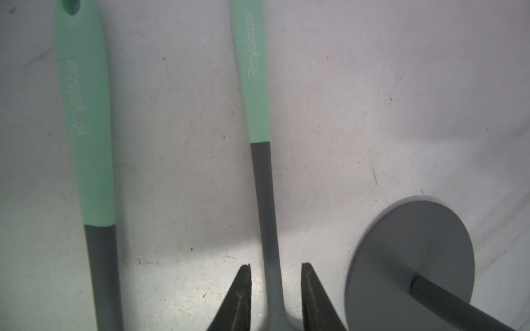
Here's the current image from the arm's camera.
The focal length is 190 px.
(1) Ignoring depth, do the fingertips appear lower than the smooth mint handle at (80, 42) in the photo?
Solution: Yes.
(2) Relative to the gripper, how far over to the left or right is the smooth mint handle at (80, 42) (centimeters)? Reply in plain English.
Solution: To be in line with the smooth mint handle at (80, 42), the fingertips should slide 9.3 cm left.
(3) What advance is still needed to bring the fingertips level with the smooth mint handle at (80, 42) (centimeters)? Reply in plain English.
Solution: Along the tool axis, the smooth mint handle at (80, 42) sits beyond the tool tip by 4.2 cm.
